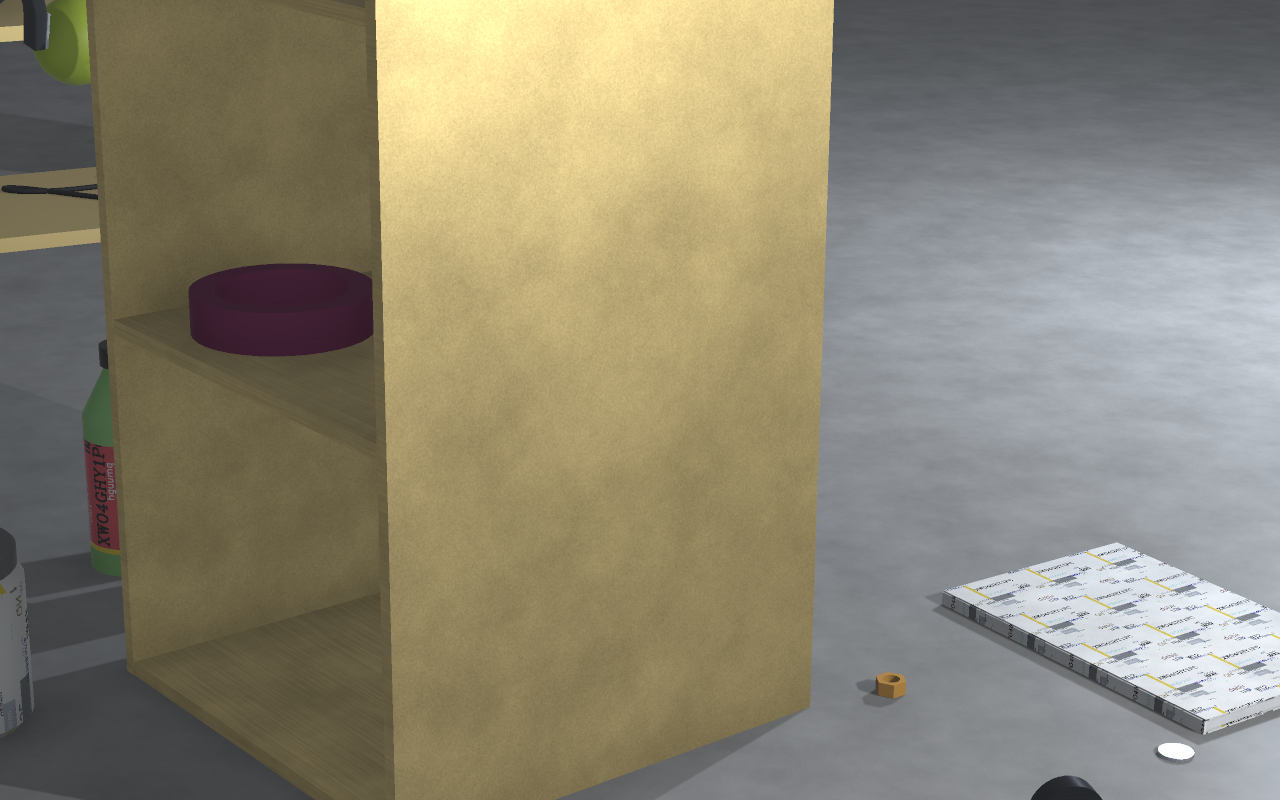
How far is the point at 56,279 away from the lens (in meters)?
2.249

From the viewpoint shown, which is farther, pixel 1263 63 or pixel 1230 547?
pixel 1263 63

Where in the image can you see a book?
(1139, 632)

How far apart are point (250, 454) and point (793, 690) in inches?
13.73

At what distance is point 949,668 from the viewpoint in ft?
4.760

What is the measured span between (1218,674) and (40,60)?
3.110ft

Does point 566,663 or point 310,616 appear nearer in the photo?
point 566,663

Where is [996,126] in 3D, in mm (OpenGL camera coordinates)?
(429, 329, -2937)

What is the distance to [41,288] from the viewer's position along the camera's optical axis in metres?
2.220

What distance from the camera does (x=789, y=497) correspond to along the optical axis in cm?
134.5

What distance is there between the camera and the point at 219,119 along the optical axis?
4.509ft

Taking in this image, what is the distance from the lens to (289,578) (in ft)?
4.871

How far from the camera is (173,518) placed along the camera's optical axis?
1.421 m

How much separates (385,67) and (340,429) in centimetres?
18.8

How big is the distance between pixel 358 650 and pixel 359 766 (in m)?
0.151

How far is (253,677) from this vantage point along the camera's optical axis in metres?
1.410

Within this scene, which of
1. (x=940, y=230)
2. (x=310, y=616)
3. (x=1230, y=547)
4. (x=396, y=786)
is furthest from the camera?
(x=940, y=230)

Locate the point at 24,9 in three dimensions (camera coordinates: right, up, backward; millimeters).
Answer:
(-442, 281, -1756)
